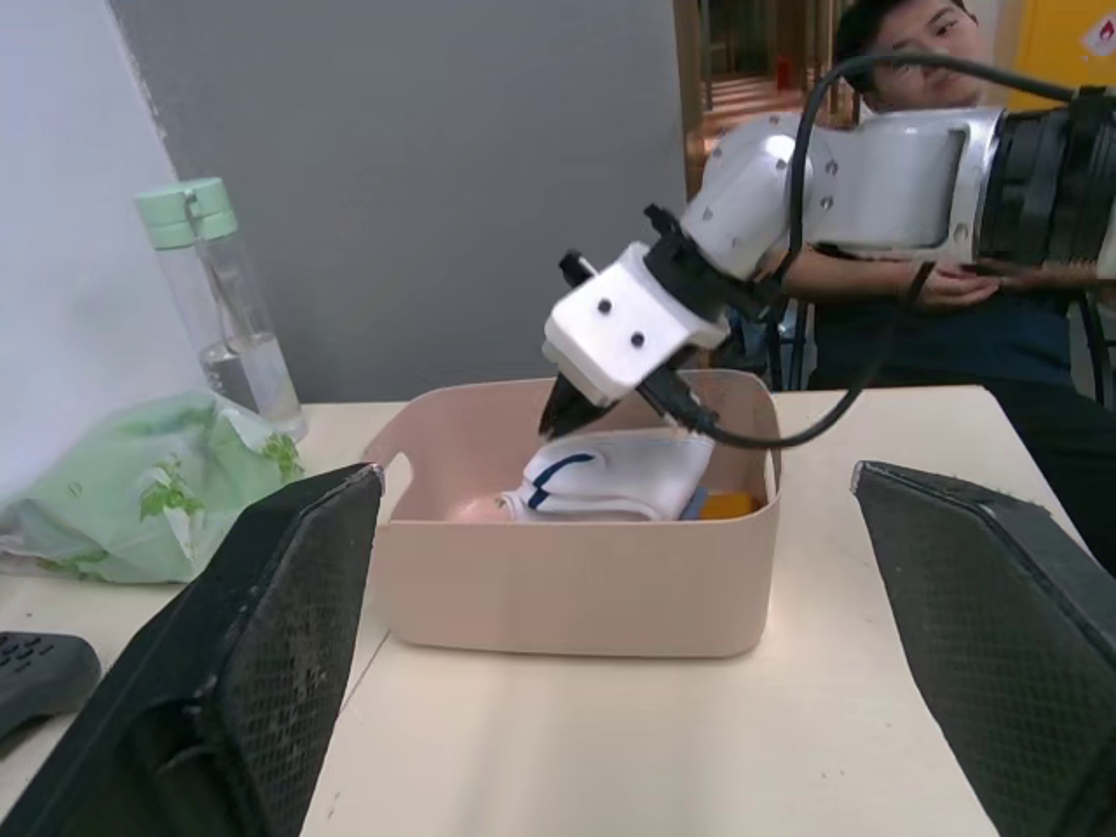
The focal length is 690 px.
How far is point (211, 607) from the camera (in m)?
0.063
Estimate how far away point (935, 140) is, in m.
0.263
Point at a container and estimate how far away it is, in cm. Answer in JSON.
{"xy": [192, 225], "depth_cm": 55.0}
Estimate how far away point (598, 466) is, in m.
0.408
